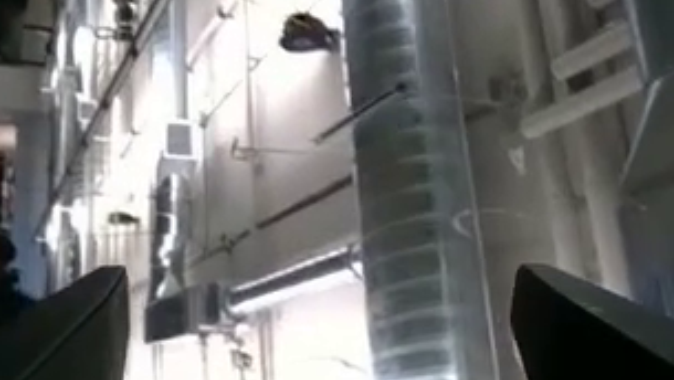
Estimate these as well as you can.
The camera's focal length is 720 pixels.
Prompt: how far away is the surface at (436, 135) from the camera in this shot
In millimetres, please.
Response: Close to 2800 mm.

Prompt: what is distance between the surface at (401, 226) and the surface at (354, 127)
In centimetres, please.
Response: About 49.5 cm.

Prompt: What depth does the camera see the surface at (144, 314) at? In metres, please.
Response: Its depth is about 5.272 m.

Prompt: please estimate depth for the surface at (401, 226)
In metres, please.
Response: Approximately 2.779 m.

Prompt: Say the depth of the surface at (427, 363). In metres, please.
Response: It's 2.602 m away.

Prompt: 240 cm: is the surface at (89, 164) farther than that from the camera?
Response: yes

